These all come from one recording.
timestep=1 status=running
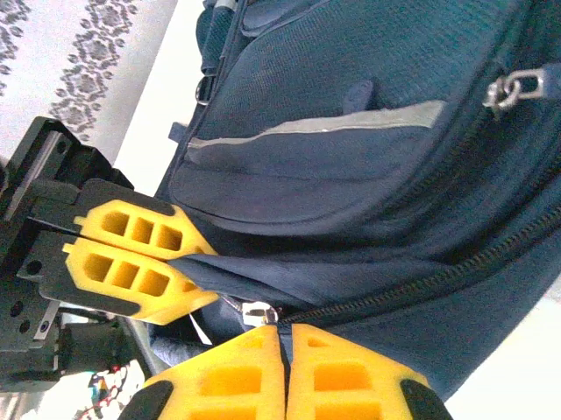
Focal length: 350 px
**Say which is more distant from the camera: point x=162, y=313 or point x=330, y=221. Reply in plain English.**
Depth comparison of point x=162, y=313 and point x=330, y=221: the farther is point x=162, y=313.

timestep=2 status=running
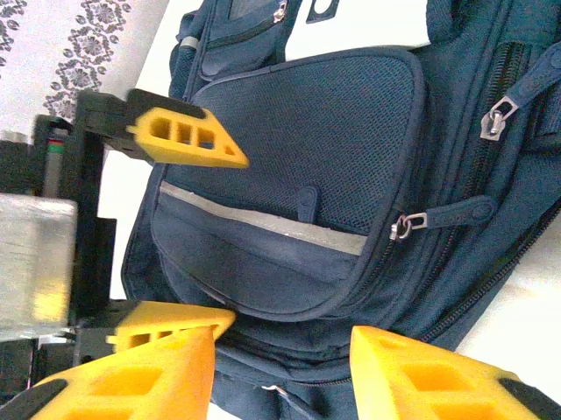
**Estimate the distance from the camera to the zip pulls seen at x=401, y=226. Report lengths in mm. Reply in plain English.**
The camera sees the zip pulls seen at x=401, y=226 at a depth of 157 millimetres.

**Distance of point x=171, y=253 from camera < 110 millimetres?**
No

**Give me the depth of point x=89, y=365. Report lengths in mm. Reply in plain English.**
Along the camera's viewing axis, point x=89, y=365 is 70 millimetres out.

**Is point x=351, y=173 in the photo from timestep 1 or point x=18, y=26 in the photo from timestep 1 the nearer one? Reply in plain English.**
Of point x=351, y=173 in the photo from timestep 1 and point x=18, y=26 in the photo from timestep 1, nearest the camera position is point x=351, y=173 in the photo from timestep 1.

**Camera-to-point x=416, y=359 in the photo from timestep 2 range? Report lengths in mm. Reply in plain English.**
The range from the camera to point x=416, y=359 in the photo from timestep 2 is 71 millimetres.

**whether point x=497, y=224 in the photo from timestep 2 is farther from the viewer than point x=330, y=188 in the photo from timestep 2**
No

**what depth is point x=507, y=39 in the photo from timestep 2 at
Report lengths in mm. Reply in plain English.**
The distance between the lens and point x=507, y=39 in the photo from timestep 2 is 151 millimetres.

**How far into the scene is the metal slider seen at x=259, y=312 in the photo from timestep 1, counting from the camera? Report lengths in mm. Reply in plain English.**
The camera sees the metal slider seen at x=259, y=312 in the photo from timestep 1 at a depth of 123 millimetres.

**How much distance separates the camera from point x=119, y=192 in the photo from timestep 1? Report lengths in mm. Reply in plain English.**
Point x=119, y=192 in the photo from timestep 1 appears at a camera distance of 153 millimetres.

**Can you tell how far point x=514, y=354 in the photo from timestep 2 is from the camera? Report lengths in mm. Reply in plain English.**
Point x=514, y=354 in the photo from timestep 2 has a depth from the camera of 167 millimetres.

